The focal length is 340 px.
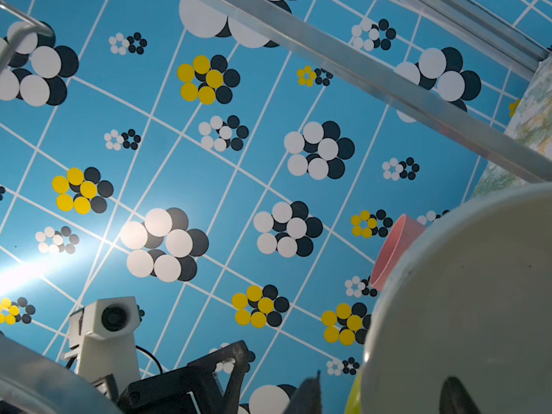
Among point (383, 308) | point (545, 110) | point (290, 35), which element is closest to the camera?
point (383, 308)

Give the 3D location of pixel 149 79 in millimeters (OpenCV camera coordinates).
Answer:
(-200, -203, 651)

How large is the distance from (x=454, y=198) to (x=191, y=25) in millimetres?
523

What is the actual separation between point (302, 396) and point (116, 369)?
298 millimetres

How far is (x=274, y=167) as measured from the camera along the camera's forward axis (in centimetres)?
61.4

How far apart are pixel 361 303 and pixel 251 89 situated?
40.3 cm

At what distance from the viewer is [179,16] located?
624 mm

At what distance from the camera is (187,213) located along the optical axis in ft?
2.19

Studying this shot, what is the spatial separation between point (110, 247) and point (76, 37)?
336 millimetres

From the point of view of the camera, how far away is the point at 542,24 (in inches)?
15.57

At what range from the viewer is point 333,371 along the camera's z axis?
629mm

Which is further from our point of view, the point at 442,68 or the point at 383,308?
the point at 442,68

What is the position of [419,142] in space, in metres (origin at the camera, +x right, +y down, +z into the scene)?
(0.246, -0.104, 0.538)

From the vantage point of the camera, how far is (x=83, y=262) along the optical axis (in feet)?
2.41

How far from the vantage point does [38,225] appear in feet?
2.44

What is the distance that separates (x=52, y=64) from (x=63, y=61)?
0.062 ft

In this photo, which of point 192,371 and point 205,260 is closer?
point 192,371

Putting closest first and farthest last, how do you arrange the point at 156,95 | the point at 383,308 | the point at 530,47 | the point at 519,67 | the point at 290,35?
the point at 383,308 < the point at 290,35 < the point at 530,47 < the point at 519,67 < the point at 156,95

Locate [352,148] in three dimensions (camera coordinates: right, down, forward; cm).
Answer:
(13.6, -9.5, 57.2)

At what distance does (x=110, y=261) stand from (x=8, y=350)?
534mm

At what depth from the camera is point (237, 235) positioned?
0.65 m

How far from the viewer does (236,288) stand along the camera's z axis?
662 millimetres

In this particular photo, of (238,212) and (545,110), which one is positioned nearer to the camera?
(545,110)
